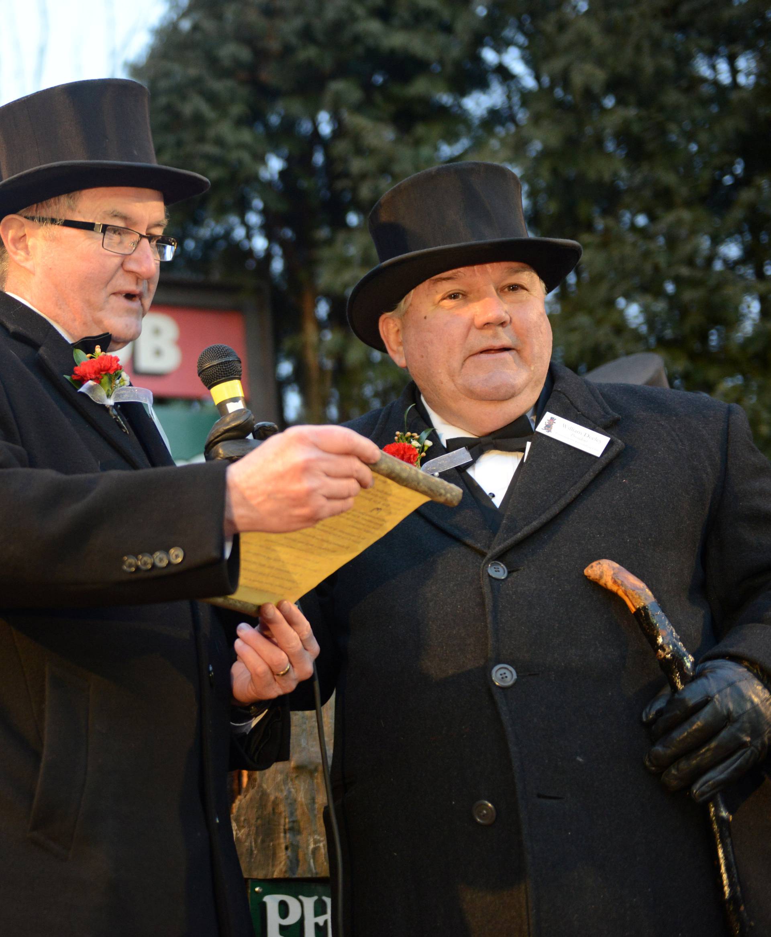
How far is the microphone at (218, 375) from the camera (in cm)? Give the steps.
Edge pixels: (211, 345), (235, 411)
Physical size across the line of sight ≈ 13.7 cm
Size in the image = √((235 - 211)² + (411 - 345)²) = 70 px
Focal length ≈ 1010 px
Depth = focal length × physical size / size in the image = 1010 × 13.7 / 70 = 197.7 cm
